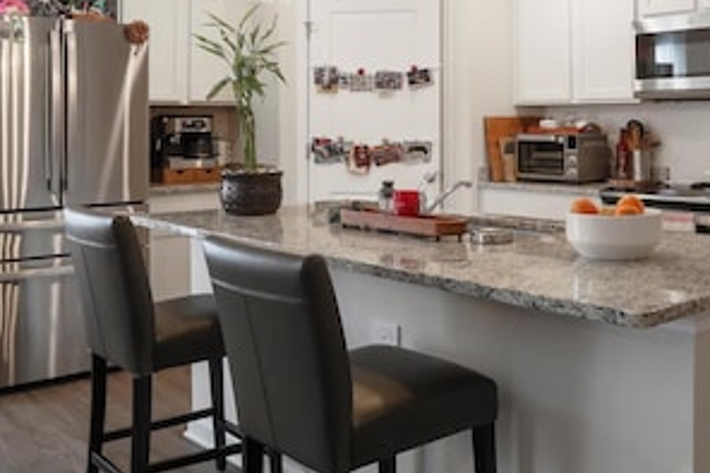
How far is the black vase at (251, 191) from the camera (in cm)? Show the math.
Edges: (219, 192), (283, 192)
Physical size: about 23.5 cm
Apparent size = 283 - 219 = 64 px
Focal length: about 860 px
Distance = focal length * physical size / apparent size = 860 * 23.5 / 64 = 315.8 cm
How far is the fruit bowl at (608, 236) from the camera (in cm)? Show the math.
Edges: (566, 238), (661, 236)
Physical size: about 23.5 cm
Apparent size = sqrt((661 - 566)^2 + (238 - 236)^2) = 95 px
Distance = focal length * physical size / apparent size = 860 * 23.5 / 95 = 212.7 cm
